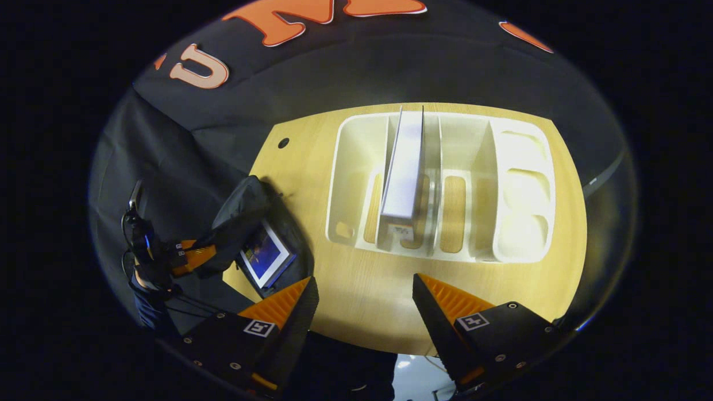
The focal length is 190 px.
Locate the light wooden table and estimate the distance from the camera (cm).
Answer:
(357, 293), 34.8 cm

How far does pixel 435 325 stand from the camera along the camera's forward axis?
0.077 metres

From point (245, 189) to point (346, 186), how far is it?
0.370 m

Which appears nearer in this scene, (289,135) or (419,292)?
(419,292)

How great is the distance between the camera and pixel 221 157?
76.0 cm

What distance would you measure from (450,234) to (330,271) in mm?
278

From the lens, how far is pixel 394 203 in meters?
0.158

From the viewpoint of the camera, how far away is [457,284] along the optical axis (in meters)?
0.280

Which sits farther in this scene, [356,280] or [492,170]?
[356,280]

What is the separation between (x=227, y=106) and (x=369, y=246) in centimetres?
77.3

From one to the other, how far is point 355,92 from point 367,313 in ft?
2.137

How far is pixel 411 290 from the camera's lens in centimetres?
31.0

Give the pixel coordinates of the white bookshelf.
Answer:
(523, 184)

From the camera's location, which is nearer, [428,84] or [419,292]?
[419,292]

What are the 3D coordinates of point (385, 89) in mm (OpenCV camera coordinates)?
(81, -353, 426)

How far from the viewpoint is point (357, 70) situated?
13.72 inches

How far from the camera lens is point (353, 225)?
38.0cm

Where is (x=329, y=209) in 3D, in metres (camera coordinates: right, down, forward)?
(-0.044, 0.016, 0.298)

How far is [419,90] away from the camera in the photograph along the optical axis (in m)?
0.396
